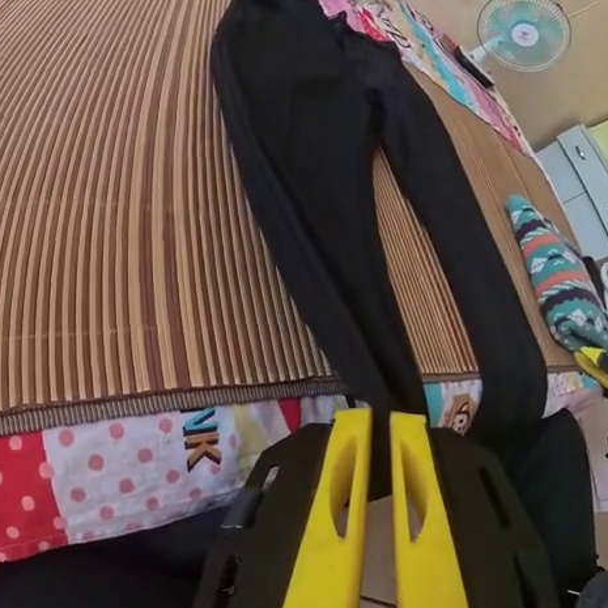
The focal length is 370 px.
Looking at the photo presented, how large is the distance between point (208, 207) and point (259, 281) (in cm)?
8.5

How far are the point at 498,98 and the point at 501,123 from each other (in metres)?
0.36

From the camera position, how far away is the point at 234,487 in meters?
0.26

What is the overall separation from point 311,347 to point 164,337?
0.12 meters

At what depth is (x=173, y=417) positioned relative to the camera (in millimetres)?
236

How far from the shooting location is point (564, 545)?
389mm

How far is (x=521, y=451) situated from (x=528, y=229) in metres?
0.53

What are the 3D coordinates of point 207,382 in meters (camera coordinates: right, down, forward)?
(-0.069, 0.052, 0.257)

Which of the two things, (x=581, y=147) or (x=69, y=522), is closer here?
(x=69, y=522)

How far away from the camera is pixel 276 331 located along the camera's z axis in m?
0.31

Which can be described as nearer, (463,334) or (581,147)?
(463,334)

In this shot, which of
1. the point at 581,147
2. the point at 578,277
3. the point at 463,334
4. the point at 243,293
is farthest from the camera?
the point at 581,147

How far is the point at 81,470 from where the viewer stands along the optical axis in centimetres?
19.6

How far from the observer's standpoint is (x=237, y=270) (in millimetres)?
320

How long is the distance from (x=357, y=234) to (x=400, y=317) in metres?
0.10

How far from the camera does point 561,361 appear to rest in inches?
26.00

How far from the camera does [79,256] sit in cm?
25.4

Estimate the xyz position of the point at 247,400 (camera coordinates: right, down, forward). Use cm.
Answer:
(-4.3, 6.9, 26.8)

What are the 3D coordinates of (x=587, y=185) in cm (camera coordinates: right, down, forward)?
(167.2, -88.9, 186.7)

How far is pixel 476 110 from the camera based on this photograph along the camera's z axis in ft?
3.72

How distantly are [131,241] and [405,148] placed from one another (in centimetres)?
45.1

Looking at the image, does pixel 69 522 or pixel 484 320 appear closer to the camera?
pixel 69 522

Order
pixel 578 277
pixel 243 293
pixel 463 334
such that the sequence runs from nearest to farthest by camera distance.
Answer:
pixel 243 293, pixel 463 334, pixel 578 277
